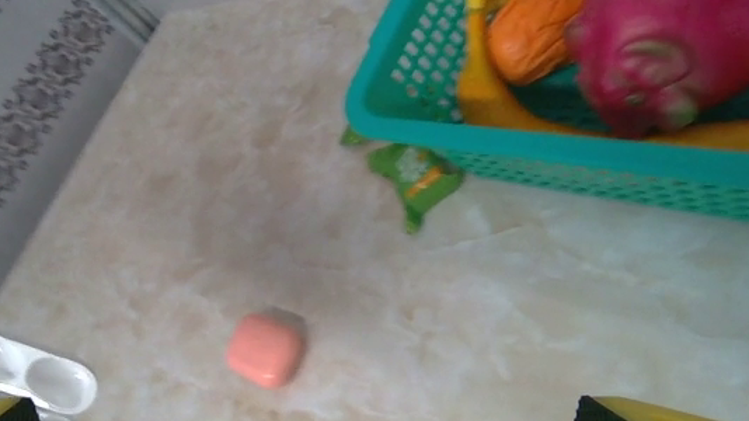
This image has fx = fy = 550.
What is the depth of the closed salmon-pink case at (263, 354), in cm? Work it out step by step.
Actual size ≈ 4.4 cm
Edge pixels: (251, 379), (280, 321)
Size in the image = √((280 − 251)² + (379 − 321)²) = 65 px
Distance from the camera = focal length × actual size ÷ size in the image = 550 × 4.4 ÷ 65 = 37.2 cm
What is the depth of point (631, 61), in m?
0.26
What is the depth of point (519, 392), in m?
0.29
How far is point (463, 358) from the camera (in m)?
0.32
